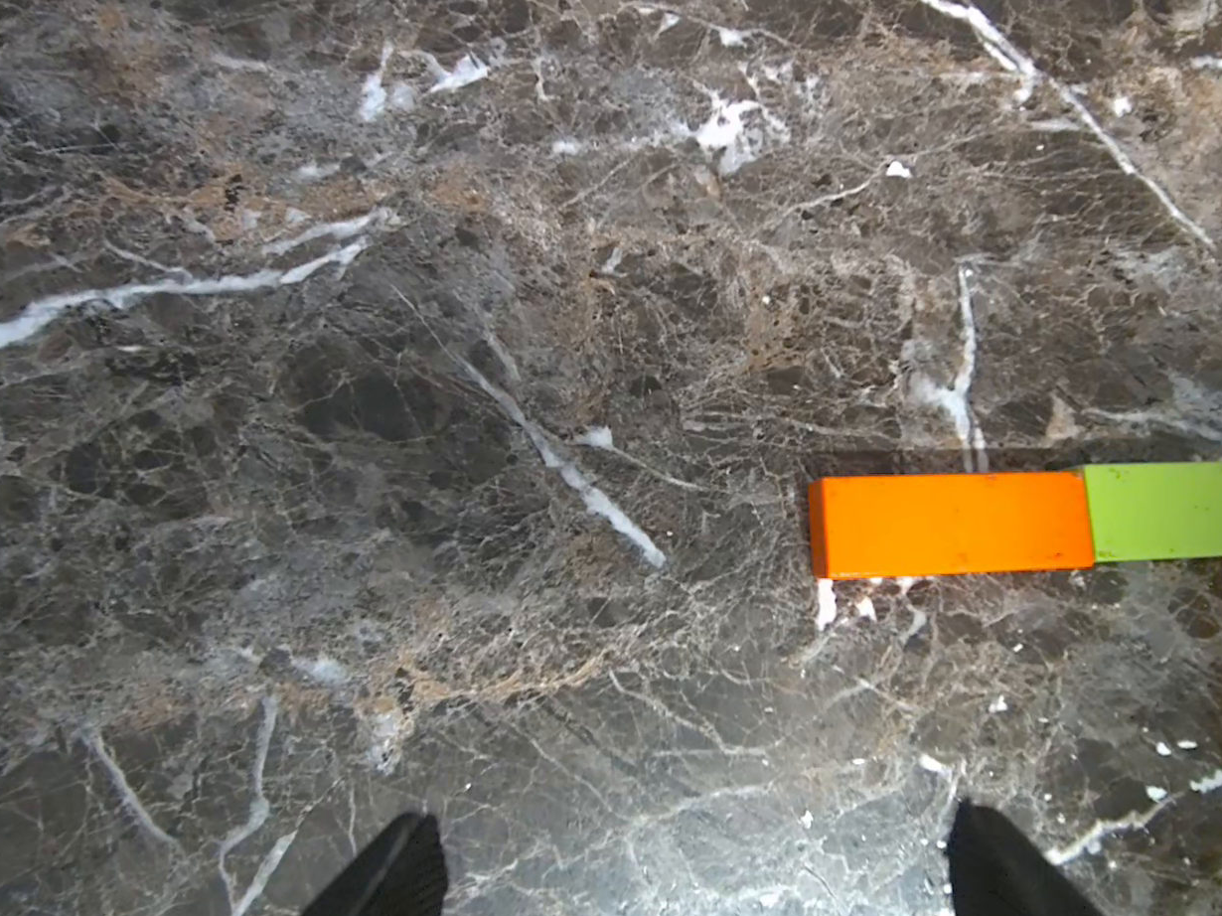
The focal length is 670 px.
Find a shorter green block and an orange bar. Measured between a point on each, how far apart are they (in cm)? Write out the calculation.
Shorter green block: pixel (1169, 512), depth ≈ 21.9 cm
Orange bar: pixel (937, 524), depth ≈ 20.7 cm
Difference across the image ≈ 8.1 cm
Depth difference = 21.9 - 20.7 = 1.2 cm
Total distance = √(difference across the image² + depth difference²) = √(8.1² + 1.2²) = 8.2 cm
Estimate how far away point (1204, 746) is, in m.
0.223
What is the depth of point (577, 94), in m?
0.228
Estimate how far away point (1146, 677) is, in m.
0.224
